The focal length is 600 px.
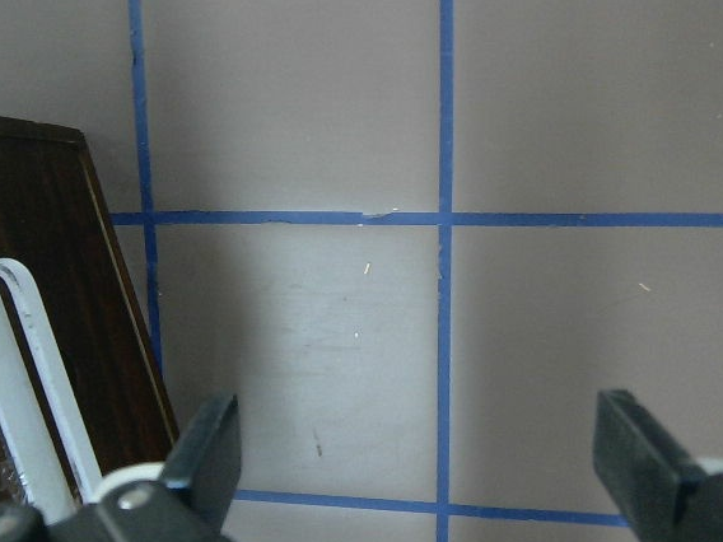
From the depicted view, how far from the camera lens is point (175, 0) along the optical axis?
0.45 metres

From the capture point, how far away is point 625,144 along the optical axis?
41.7 cm

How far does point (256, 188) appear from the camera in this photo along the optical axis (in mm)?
460

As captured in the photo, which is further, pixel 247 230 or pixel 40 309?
pixel 247 230

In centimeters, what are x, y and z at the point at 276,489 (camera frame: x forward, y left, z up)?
(49.8, 7.0, -18.1)

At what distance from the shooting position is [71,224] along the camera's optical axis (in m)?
0.43

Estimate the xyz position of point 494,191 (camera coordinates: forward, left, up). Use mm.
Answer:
(435, -98, 58)

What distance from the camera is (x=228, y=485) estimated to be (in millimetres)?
135

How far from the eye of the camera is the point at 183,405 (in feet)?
1.63

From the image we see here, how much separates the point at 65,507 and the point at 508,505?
31.7cm

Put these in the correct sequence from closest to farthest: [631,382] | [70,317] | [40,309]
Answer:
[40,309] → [70,317] → [631,382]

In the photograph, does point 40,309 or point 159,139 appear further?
point 159,139

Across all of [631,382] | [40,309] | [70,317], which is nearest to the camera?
[40,309]

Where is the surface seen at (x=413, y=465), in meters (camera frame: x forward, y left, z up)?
(0.478, -0.041, -0.155)

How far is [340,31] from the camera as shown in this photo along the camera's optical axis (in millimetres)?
433

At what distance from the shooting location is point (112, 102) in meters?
0.47

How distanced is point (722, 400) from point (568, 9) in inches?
11.99

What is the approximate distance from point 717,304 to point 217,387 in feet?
1.27

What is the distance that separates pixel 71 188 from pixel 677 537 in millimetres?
450

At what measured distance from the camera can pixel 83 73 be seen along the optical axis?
46.6cm

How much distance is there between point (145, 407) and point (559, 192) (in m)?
0.35

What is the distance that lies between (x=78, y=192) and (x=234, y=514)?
0.29 m

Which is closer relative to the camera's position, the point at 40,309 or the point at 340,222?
the point at 40,309
